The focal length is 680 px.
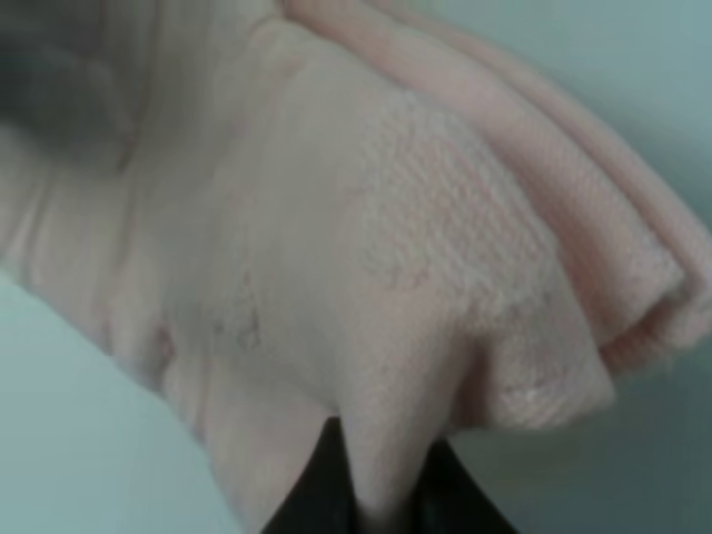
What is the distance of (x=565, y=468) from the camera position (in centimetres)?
17.5

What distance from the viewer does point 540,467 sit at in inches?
6.99

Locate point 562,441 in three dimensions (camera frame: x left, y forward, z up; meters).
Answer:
(-0.052, 0.174, -0.044)

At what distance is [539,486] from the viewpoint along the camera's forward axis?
178 mm

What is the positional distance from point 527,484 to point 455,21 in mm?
121

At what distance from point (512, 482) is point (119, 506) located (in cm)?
14.1

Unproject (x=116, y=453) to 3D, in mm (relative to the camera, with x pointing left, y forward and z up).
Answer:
(85, 239, -65)

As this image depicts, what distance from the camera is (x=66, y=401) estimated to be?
24.5cm

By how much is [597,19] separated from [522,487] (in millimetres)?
118

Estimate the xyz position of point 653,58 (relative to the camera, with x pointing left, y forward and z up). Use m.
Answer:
(-0.066, 0.154, 0.047)

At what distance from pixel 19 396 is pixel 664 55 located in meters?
0.239

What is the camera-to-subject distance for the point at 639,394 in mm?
164

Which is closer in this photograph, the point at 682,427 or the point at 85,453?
the point at 682,427

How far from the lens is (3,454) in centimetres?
26.2

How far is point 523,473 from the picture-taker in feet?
0.589

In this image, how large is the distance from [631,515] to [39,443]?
20.4 cm

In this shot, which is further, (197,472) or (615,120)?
(197,472)

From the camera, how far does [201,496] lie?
0.740 feet

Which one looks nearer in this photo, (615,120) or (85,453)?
(615,120)

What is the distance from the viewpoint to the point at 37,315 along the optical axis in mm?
244

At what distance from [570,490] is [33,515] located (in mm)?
202
